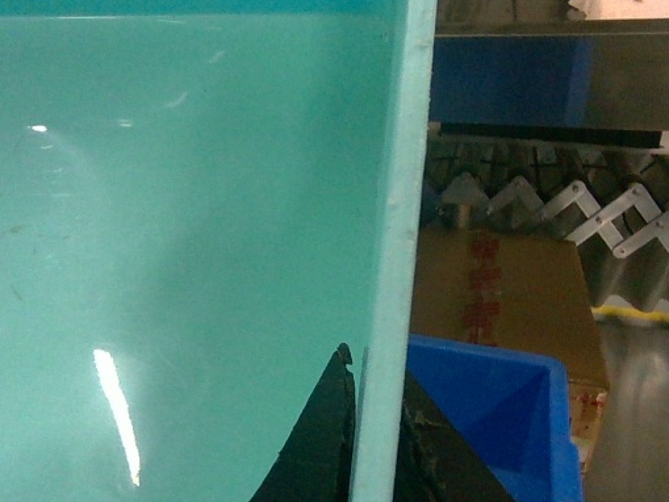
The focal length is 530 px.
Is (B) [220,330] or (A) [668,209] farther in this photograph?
(A) [668,209]

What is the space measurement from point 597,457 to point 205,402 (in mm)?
948

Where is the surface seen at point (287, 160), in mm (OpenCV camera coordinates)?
(-15, -28, 164)

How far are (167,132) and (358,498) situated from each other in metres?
0.14

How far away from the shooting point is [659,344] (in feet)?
3.69

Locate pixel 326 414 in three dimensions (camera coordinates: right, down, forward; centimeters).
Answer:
(-0.1, 2.5, 7.9)

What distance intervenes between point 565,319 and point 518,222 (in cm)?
36.0

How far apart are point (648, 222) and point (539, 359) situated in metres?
0.74

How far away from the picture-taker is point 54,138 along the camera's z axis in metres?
0.17

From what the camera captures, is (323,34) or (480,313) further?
(480,313)

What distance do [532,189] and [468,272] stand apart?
0.28 meters

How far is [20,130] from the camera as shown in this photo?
17.7cm

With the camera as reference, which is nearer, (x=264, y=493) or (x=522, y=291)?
(x=264, y=493)

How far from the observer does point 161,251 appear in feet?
0.54

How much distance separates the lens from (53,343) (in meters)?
0.16

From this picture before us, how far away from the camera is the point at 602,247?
1183mm

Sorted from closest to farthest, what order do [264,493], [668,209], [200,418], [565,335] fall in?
[264,493] < [200,418] < [565,335] < [668,209]

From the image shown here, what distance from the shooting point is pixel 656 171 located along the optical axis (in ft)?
3.80

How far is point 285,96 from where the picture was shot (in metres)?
0.17

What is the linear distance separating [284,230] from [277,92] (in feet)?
0.15

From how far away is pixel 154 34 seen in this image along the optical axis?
0.17 meters

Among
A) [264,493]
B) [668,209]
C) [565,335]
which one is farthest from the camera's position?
[668,209]

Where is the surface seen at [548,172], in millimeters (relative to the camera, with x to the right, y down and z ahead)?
(492, -180, 1220)
